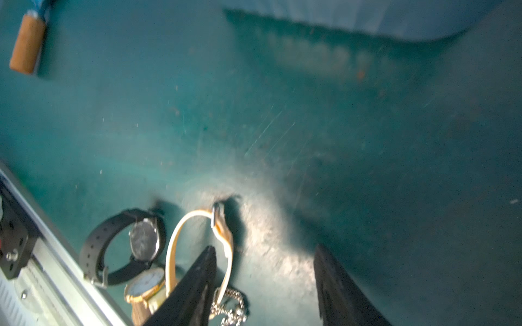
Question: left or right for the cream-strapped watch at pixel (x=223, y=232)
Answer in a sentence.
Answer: I'm going with left.

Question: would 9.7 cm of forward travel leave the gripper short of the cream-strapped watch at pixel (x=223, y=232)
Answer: no

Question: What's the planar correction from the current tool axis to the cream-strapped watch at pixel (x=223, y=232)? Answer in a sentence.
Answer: It's 3.0 cm to the left and 2.5 cm down in the gripper's frame.

